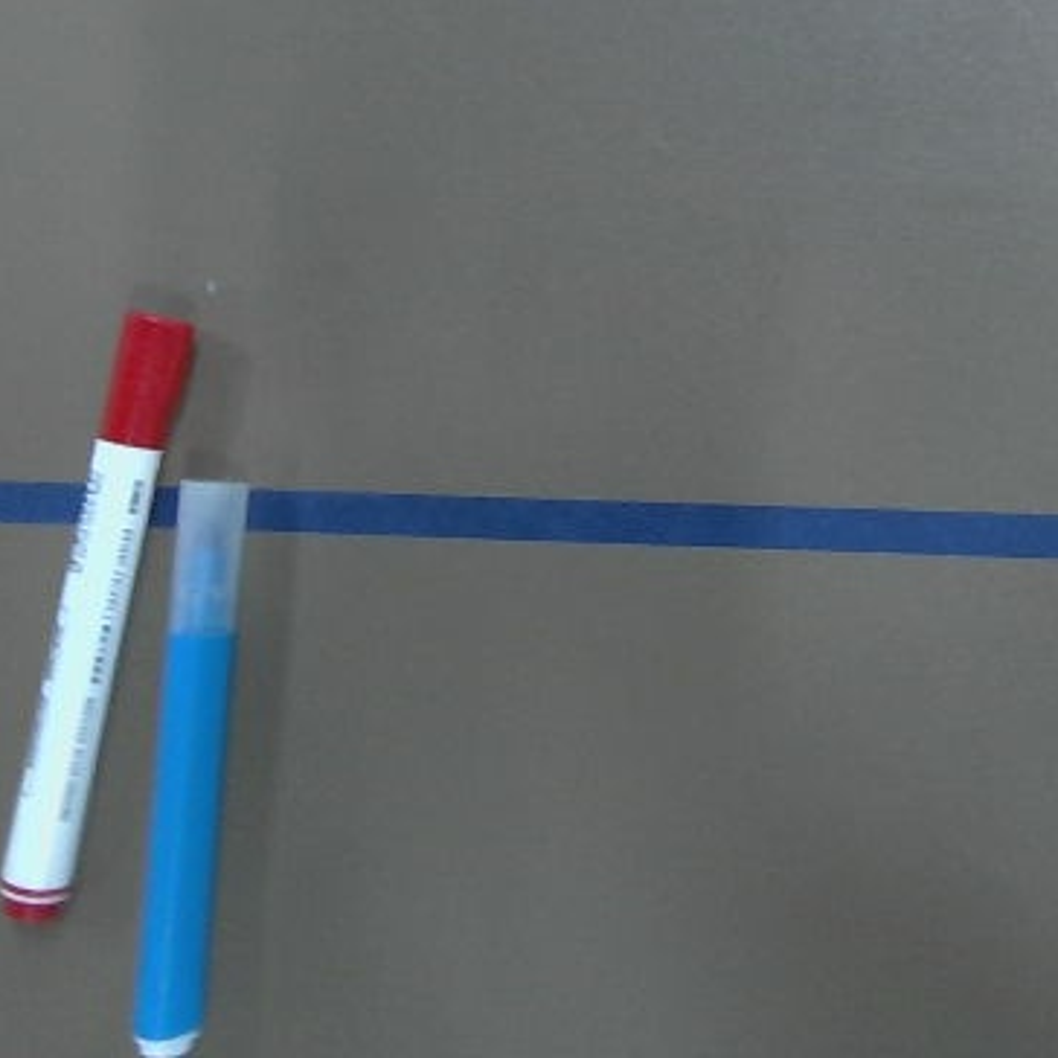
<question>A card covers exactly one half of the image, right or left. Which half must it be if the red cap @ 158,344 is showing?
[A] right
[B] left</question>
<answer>A</answer>
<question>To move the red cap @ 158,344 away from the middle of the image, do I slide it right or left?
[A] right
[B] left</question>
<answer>B</answer>
